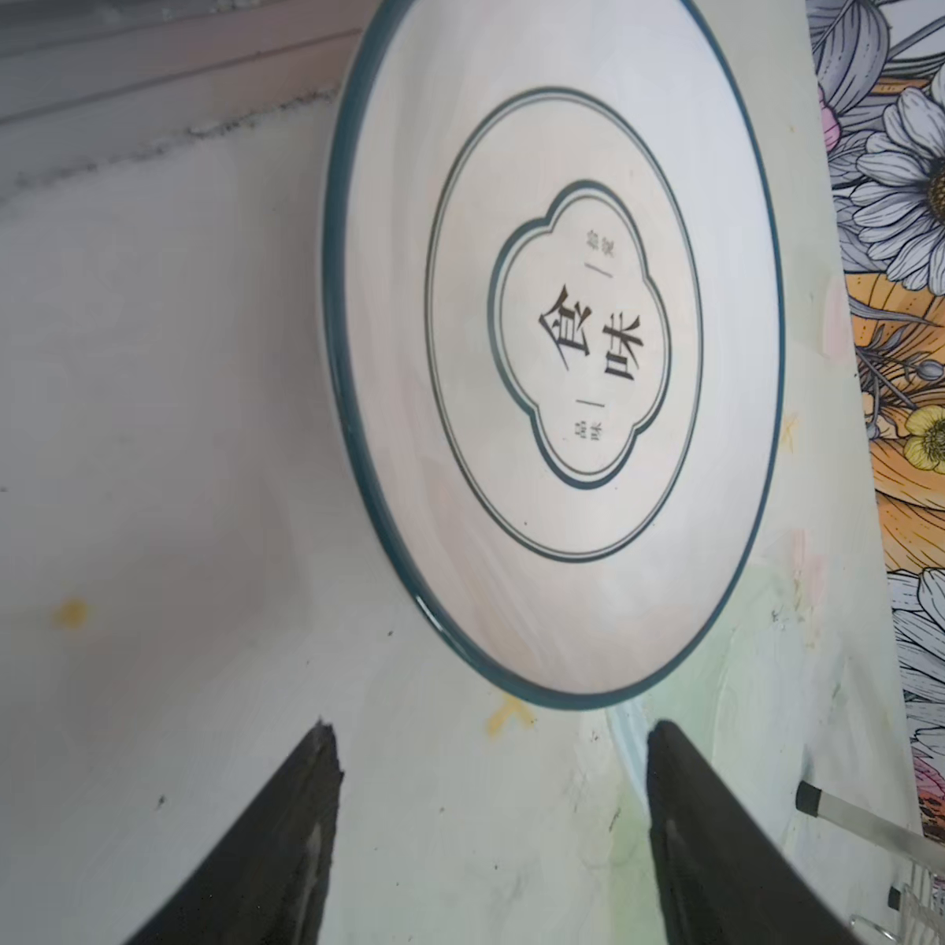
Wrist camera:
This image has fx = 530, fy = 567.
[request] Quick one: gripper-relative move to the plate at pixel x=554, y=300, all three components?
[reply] It needs 0.016 m to the right, 0.056 m up and 0.098 m forward.
